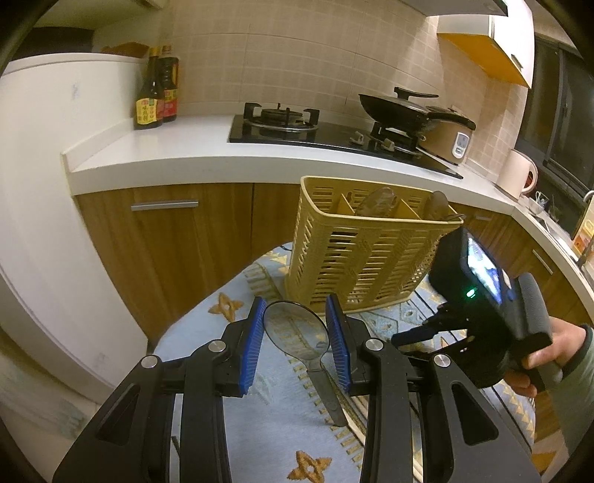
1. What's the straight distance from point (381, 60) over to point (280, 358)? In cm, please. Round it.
116 centimetres
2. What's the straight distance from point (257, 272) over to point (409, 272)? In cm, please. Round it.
20 centimetres
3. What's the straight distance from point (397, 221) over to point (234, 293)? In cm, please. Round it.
21 centimetres
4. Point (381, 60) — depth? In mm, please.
720 millimetres
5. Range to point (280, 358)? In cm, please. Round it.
22 centimetres
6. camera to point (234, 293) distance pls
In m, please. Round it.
0.28 metres
